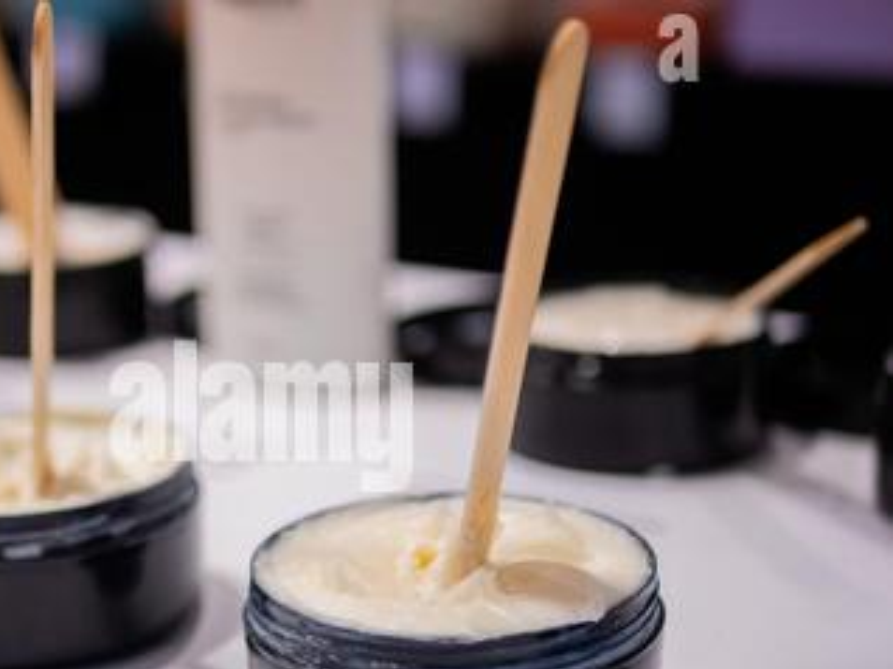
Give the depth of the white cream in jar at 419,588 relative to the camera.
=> 61.8 centimetres.
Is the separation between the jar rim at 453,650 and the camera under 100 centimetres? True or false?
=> True.
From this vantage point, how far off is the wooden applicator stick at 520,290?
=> 58.9 centimetres.
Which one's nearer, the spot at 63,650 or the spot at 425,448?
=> The spot at 63,650.
